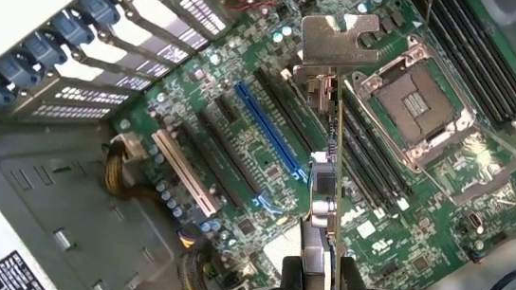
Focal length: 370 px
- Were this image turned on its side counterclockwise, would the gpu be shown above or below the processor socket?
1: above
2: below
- 2
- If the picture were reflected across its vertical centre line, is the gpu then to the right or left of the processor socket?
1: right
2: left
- 1
